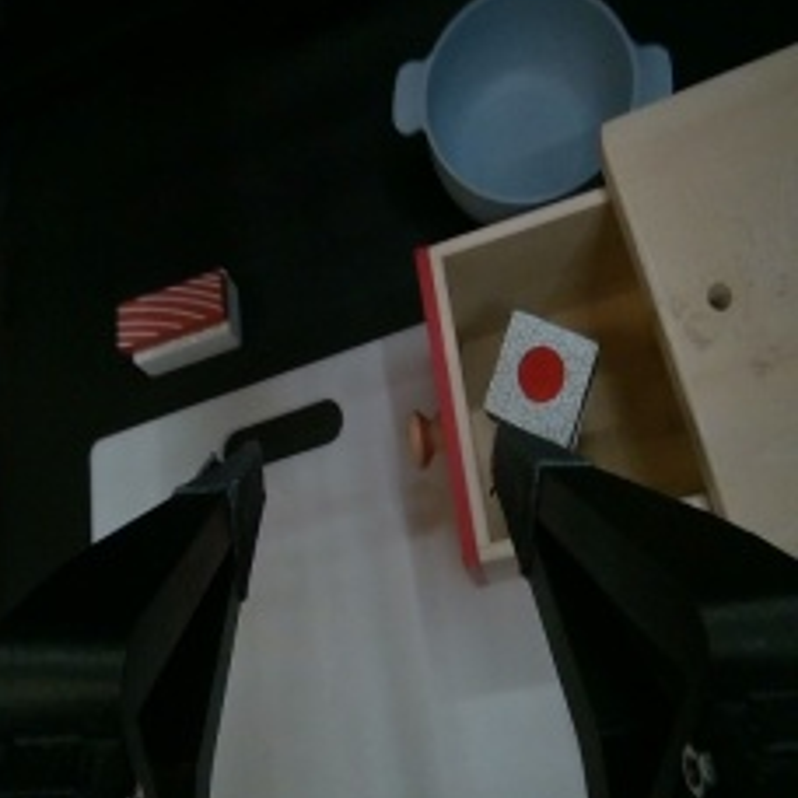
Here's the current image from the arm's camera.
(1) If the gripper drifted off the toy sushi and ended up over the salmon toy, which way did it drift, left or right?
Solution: left
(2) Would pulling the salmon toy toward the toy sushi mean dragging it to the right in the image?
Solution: yes
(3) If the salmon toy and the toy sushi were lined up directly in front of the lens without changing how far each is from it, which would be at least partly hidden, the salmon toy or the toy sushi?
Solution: the salmon toy
